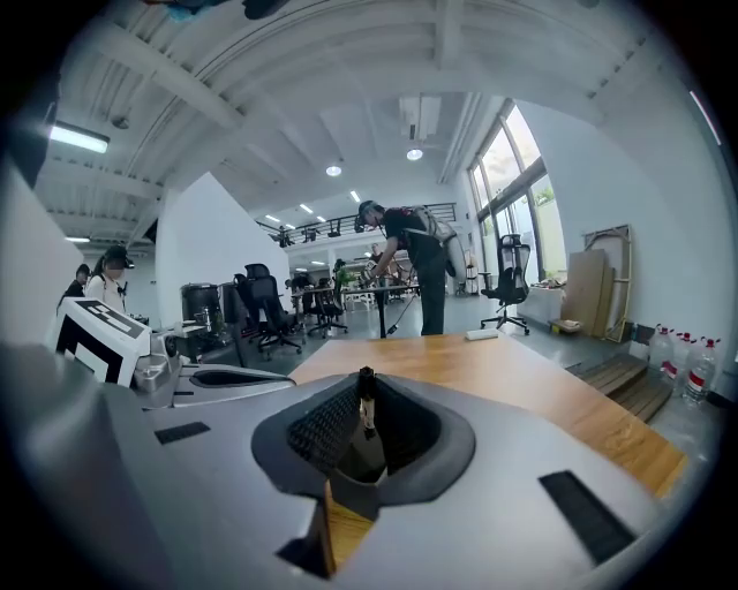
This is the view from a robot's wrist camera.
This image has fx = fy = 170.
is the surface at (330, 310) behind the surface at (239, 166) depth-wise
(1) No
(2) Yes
(1)
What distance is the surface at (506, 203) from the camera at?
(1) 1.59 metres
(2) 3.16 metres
(2)
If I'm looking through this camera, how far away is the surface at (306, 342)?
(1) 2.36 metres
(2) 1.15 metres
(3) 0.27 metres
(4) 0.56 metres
(1)
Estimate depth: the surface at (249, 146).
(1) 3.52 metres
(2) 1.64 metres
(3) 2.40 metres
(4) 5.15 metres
(1)
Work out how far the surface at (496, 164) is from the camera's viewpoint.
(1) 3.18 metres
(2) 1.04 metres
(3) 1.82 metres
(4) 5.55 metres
(1)
